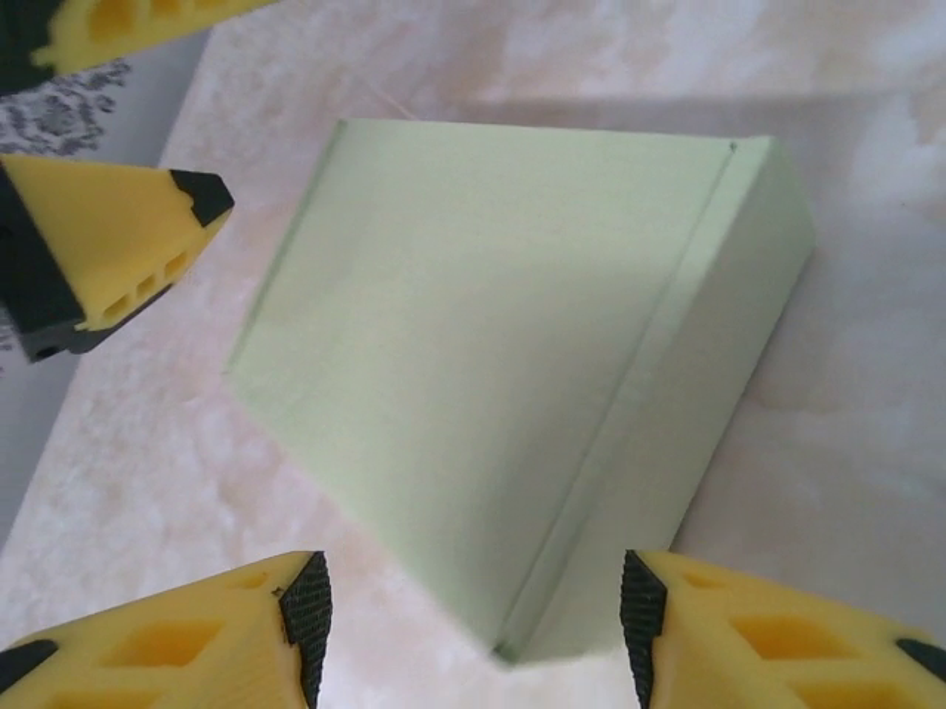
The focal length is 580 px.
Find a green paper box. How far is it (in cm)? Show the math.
Position in the image: (503, 340)
Endpoints: (398, 555), (601, 132)
Size in pixels = √((601 - 398)² + (555 - 132)²) = 469 px
Actual size ≈ 10.1 cm
Depth = focal length × actual size / size in pixels = 580 × 10.1 / 469 = 12.5 cm
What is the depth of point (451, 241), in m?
0.144
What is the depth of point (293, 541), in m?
0.216
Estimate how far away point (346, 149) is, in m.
0.192
